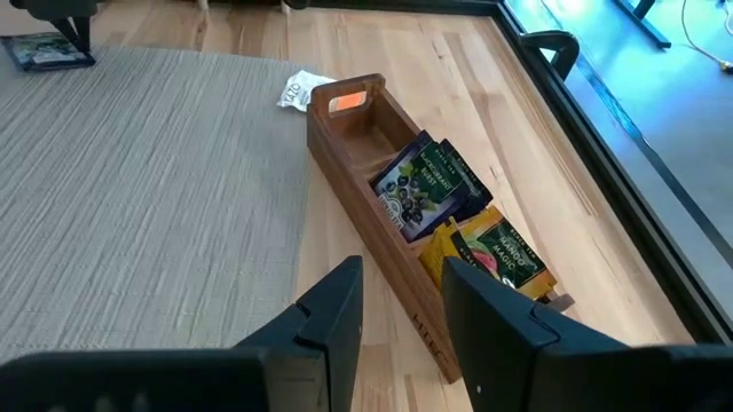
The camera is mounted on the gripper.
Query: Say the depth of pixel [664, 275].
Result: I'd say 12 inches.
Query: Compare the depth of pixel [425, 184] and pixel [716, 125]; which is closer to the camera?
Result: Pixel [425, 184], by the look of it.
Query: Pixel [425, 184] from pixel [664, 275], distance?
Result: Approximately 9 inches.
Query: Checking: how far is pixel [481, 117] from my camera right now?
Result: It's about 17 inches away.
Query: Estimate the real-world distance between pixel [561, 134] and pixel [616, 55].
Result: It's about 99 inches.
